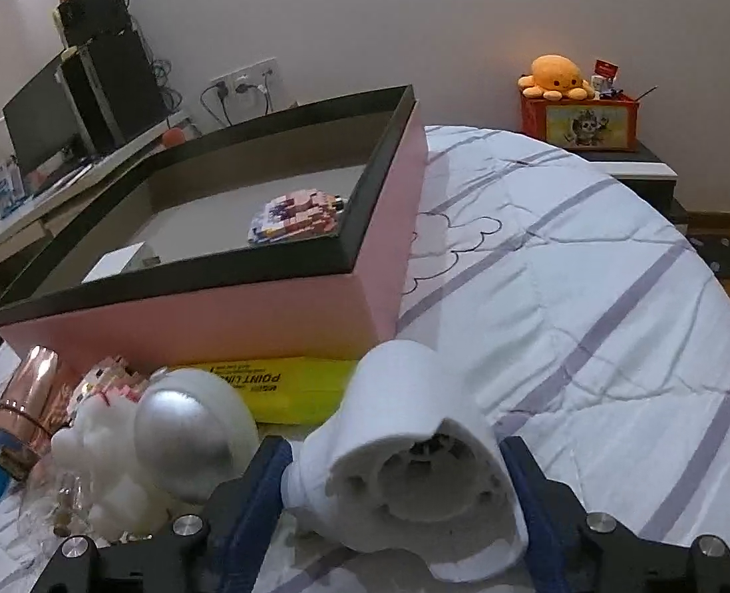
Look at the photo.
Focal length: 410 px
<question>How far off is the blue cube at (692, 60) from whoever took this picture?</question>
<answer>I'd need a view that shows the blue cube, and this one doesn't.</answer>
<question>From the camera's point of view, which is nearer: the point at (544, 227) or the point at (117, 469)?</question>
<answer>the point at (117, 469)</answer>
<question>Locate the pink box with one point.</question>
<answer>(238, 311)</answer>
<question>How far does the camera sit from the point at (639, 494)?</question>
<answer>Around 8.6 centimeters.</answer>
